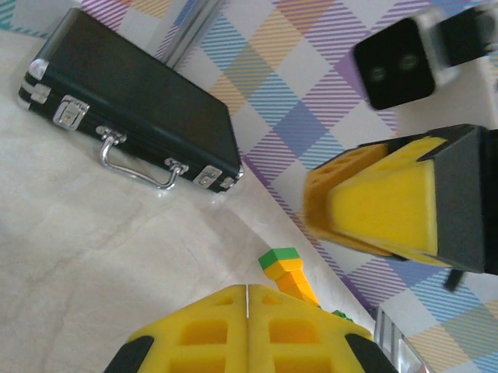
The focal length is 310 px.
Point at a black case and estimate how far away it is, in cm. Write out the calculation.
Location: (132, 93)
Opposite edges: (38, 52), (237, 182)
Apparent size = sqrt((237 - 38)^2 + (182 - 52)^2) = 238 px
Real size: about 29.6 cm
Depth = focal length * real size / apparent size = 310 * 29.6 / 238 = 38.6 cm
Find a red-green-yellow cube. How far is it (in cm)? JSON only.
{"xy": [284, 266], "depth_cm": 44.9}
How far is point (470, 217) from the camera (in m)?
0.119
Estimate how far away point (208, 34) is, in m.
0.706
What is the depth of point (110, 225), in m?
0.329
